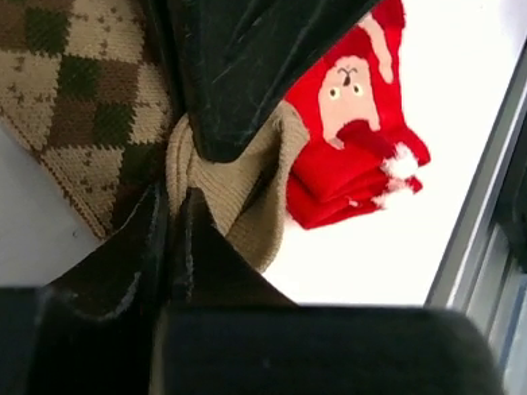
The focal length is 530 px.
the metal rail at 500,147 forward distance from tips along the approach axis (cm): 11.9
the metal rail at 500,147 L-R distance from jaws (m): 0.189 right
